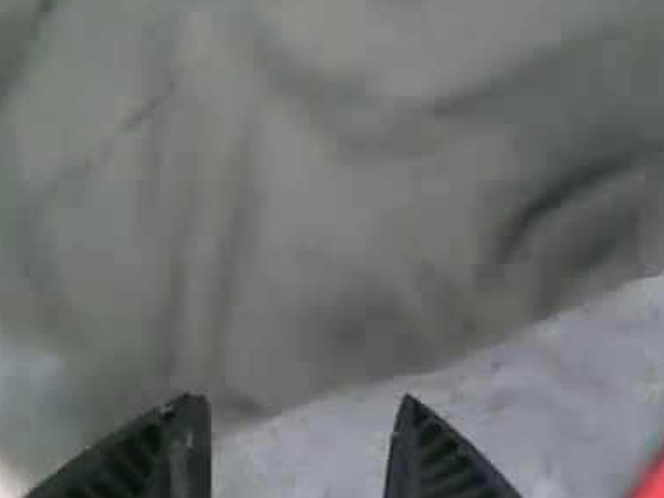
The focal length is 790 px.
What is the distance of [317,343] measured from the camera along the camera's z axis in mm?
218

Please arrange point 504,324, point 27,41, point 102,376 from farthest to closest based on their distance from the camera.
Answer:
point 504,324 → point 102,376 → point 27,41

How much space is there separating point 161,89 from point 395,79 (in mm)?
60

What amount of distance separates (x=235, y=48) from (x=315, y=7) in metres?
0.022

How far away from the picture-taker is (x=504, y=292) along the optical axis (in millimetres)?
230

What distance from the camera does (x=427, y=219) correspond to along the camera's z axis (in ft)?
0.714

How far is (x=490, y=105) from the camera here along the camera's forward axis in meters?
0.215

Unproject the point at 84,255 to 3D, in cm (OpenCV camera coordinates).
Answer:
(-6.2, 0.2, 19.5)

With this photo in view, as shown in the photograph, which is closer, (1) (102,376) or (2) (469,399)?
(1) (102,376)

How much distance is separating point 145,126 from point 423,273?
0.279 ft

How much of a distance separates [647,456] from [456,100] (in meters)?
0.134

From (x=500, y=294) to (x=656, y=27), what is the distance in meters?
0.081

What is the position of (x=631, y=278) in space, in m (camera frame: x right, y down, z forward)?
(0.088, 0.009, 0.239)

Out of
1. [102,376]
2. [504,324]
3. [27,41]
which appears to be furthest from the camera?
[504,324]

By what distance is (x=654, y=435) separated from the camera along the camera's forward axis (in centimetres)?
25.7

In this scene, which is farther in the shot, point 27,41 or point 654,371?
point 654,371

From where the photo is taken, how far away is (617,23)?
218mm

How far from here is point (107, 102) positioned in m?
0.188

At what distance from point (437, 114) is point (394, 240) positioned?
0.114ft

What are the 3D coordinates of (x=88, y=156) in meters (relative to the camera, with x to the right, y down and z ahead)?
(-0.059, -0.023, 0.190)

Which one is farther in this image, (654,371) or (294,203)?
(654,371)

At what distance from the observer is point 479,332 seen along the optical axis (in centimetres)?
23.0

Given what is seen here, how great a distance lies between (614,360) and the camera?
0.805ft
